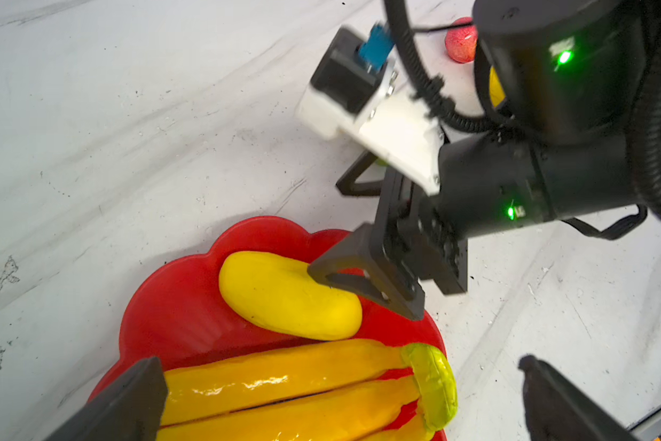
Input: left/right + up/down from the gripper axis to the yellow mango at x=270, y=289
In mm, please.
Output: 56mm to the left and 109mm down
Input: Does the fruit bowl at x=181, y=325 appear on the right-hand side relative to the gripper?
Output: Nope
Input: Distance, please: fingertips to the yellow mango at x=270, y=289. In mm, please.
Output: 196mm
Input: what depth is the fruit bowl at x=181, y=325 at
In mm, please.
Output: 282mm
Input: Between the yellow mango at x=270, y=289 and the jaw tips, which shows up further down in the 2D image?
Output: The jaw tips
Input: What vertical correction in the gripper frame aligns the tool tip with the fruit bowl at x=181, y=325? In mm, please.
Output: 135mm down
